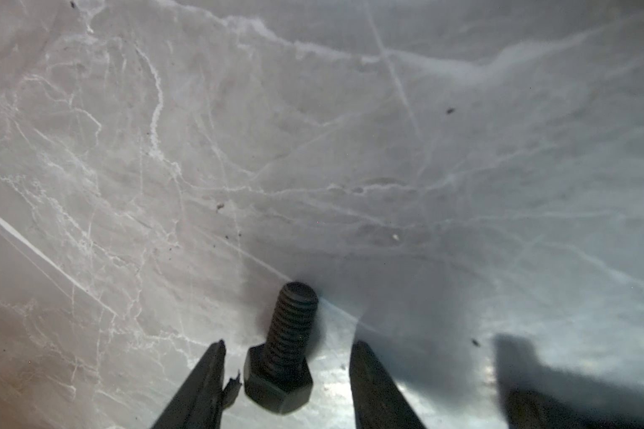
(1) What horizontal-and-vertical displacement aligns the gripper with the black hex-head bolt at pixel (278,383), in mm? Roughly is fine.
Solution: left: 2 and down: 6
